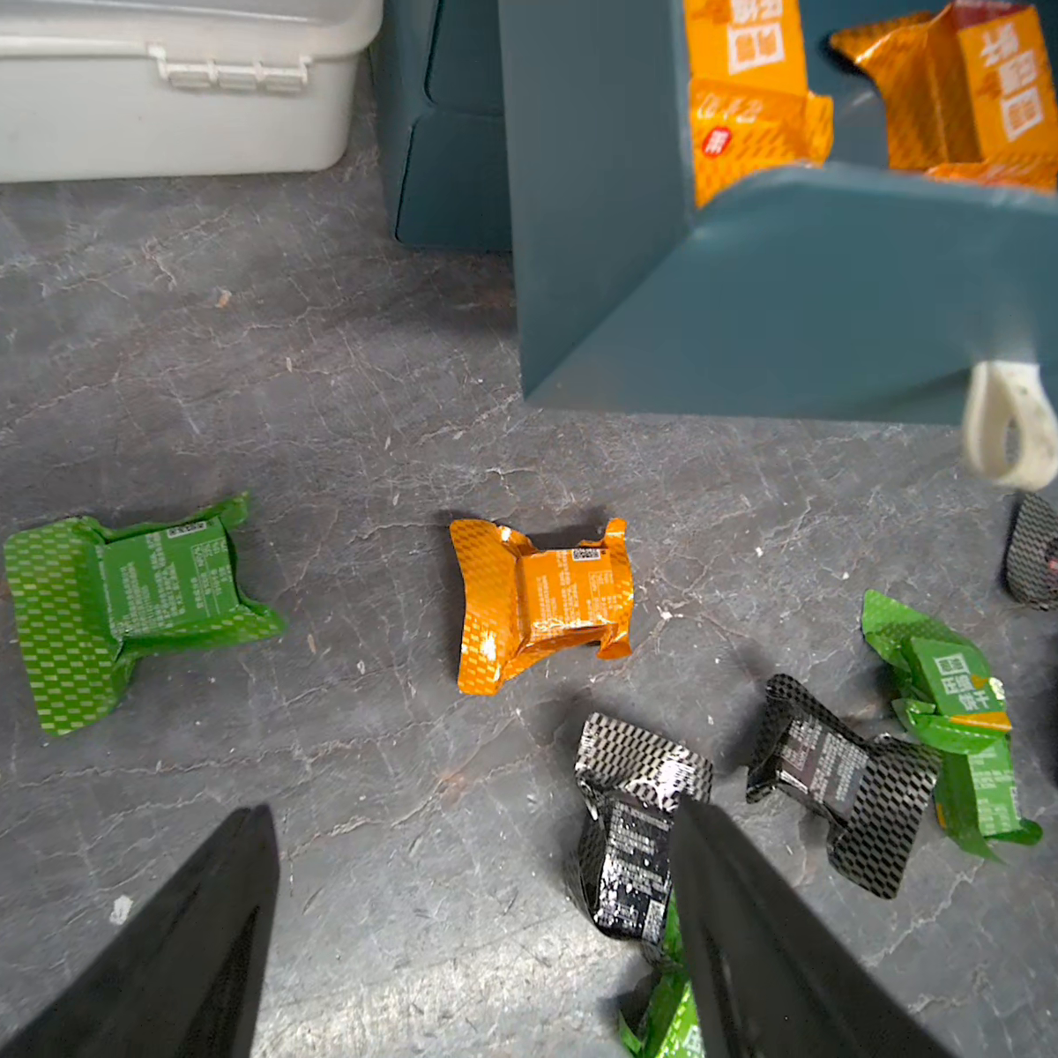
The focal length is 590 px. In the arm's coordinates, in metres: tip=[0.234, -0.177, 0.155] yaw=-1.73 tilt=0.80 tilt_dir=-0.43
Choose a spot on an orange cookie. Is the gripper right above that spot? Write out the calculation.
Orange cookie: pixel (539, 600)
Spot straight below the gripper: (366, 766)
Gap right in the image ≈ 0.066 m
Gap up in the image ≈ 0.060 m
Image right, in the arm's axes = (cos(yaw), sin(yaw)) = (cos(-1.73), sin(-1.73)) = (-0.159, -0.987)
Image up, in the arm's axes = (-sin(yaw), cos(yaw)) = (0.987, -0.159)
Move = gap right × image right + gap up × image up = 0.066 × (-0.159, -0.987) + 0.060 × (0.987, -0.159) = (0.049, -0.075) m
Goal = tip + move = (0.234, -0.177) + (0.049, -0.075) = (0.283, -0.252) m
Length of the move = √(0.049² + (-0.075)²) = 0.090 m
Lined up (within 0.02 m)? 0.090 ≥ 0.02, so no
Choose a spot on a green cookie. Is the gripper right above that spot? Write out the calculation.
Green cookie: pixel (135, 604)
Spot straight below the gripper: (366, 766)
Gap right in the image ≈ -0.086 m
Gap up in the image ≈ 0.053 m
Image right, in the arm's axes = (cos(yaw), sin(yaw)) = (cos(-1.73), sin(-1.73)) = (-0.159, -0.987)
Image up, in the arm's axes = (-sin(yaw), cos(yaw)) = (0.987, -0.159)
Move = gap right × image right + gap up × image up = -0.086 × (-0.159, -0.987) + 0.053 × (0.987, -0.159) = (0.066, 0.076) m
Goal = tip + move = (0.234, -0.177) + (0.066, 0.076) = (0.300, -0.101) m
Length of the move = √(0.066² + 0.076²) = 0.101 m
Lined up (within 0.02 m)? 0.101 ≥ 0.02, so no
